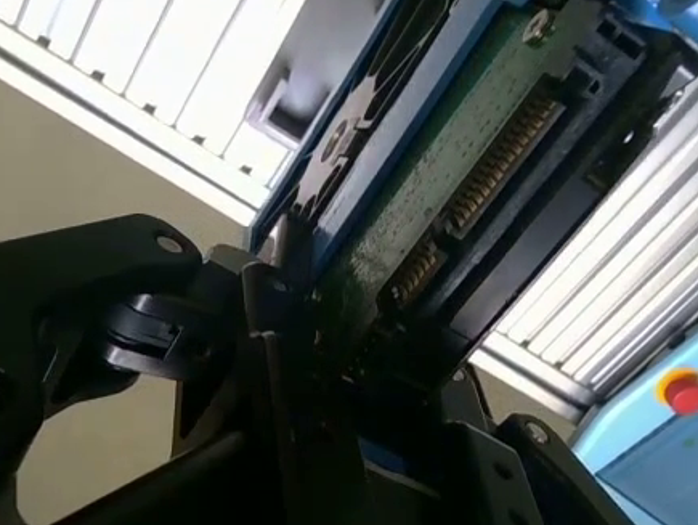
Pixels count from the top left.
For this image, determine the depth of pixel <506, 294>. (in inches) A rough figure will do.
4 inches
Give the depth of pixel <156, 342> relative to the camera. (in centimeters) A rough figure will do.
11 centimeters
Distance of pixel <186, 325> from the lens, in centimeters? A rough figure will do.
11 centimeters
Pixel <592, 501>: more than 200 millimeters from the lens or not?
Nope
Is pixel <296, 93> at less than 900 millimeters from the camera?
Yep
